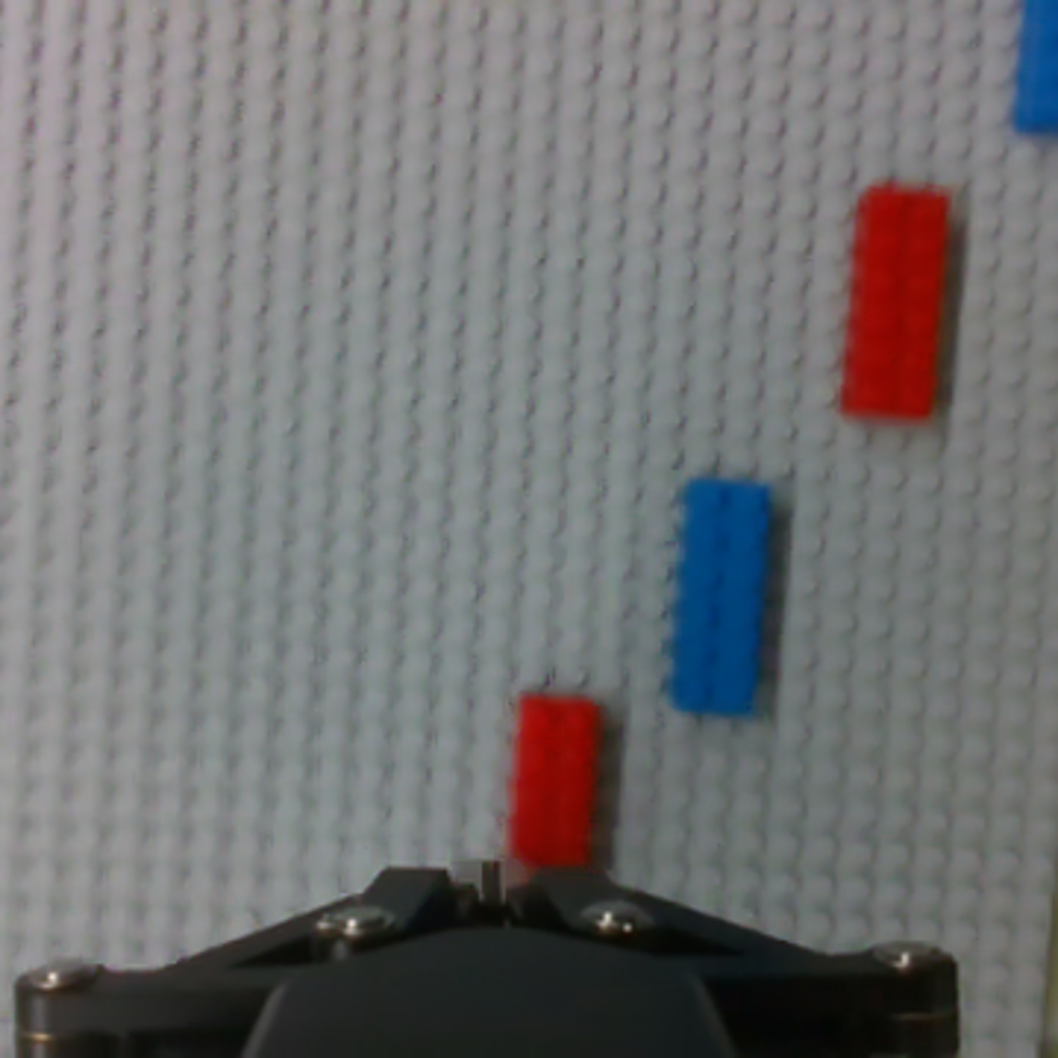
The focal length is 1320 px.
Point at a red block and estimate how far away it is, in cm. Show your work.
Location: (900, 251)
Edge pixels: (886, 415), (906, 190)
Size in the image = sqrt((906 - 886)**2 + (415 - 190)**2) = 226 px
True size ~ 4.6 cm
Depth = focal length * true size / size in the image = 1320 * 4.6 / 226 = 26.9 cm
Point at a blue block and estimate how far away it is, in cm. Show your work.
Location: (724, 504)
Edge pixels: (713, 714), (730, 482)
Size in the image = sqrt((730 - 713)**2 + (714 - 482)**2) = 233 px
True size ~ 4.7 cm
Depth = focal length * true size / size in the image = 1320 * 4.7 / 233 = 26.6 cm
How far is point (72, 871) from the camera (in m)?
0.27
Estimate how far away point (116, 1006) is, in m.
0.12
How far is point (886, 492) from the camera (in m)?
0.28
